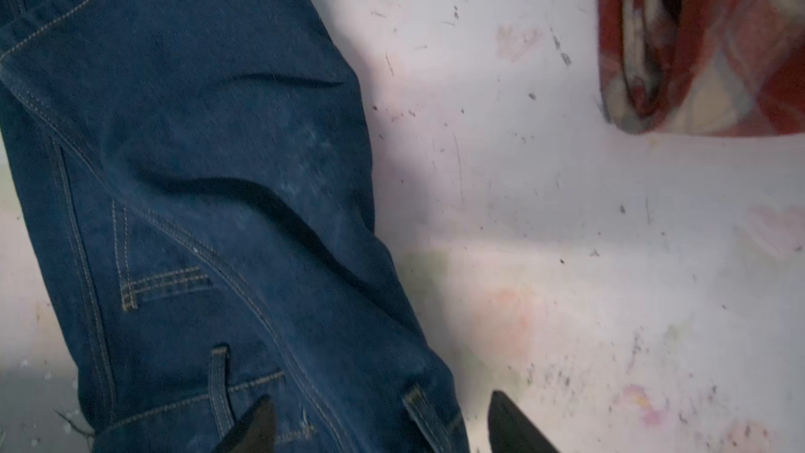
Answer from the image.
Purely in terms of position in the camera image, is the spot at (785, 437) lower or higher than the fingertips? lower
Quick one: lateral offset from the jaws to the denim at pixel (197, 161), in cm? 10.7 cm to the left
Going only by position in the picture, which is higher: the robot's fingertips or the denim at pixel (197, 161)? the denim at pixel (197, 161)
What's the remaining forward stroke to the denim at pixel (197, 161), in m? ~0.126 m
